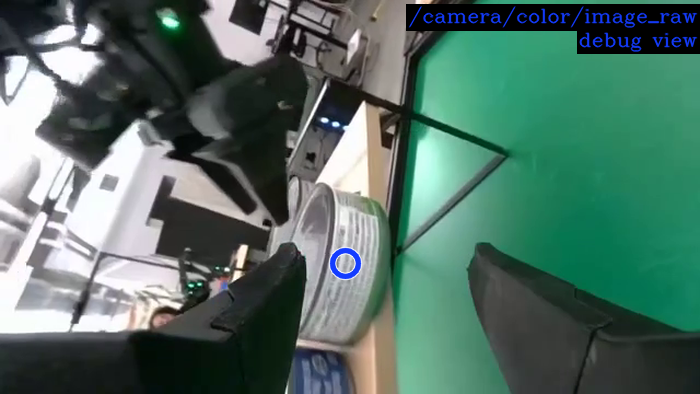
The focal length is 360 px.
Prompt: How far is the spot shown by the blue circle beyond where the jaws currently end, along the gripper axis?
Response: 55 mm

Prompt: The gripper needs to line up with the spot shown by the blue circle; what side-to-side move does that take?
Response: left 14 mm

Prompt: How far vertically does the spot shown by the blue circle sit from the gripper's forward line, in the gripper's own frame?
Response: down 32 mm

